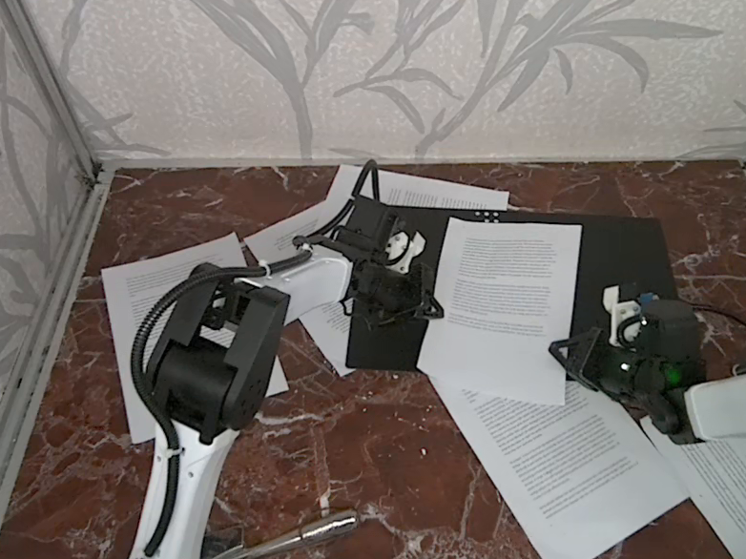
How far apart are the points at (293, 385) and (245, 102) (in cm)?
49.0
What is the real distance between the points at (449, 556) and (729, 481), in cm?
36.8
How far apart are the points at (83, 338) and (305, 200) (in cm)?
40.2
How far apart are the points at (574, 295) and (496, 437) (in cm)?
23.8
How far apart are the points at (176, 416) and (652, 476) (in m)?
0.611
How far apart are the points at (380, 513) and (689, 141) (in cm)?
84.7
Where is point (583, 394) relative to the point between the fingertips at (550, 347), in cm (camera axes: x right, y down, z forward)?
4.0, 6.1, -2.0
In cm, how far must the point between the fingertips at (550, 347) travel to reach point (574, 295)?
8.9
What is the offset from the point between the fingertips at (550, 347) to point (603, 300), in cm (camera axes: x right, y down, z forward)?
6.3, -7.0, -3.7
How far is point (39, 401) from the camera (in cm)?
96.1
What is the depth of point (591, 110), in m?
1.206
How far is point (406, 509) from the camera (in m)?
0.866
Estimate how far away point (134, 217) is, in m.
1.166
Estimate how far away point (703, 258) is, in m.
1.117
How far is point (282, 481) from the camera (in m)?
0.885
